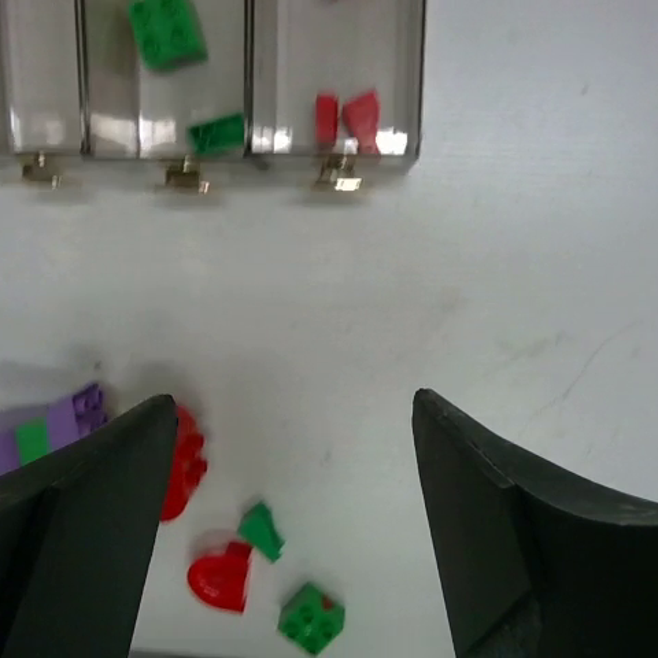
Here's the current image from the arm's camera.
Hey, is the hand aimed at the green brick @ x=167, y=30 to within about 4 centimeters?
No
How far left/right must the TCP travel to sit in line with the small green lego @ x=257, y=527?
2.9 centimeters left or so.
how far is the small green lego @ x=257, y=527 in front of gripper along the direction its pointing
Looks like 4.3 centimeters.
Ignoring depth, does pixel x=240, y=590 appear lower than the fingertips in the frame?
Yes.
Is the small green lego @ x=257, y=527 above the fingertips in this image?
No.
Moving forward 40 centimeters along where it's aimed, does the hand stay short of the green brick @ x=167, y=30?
No
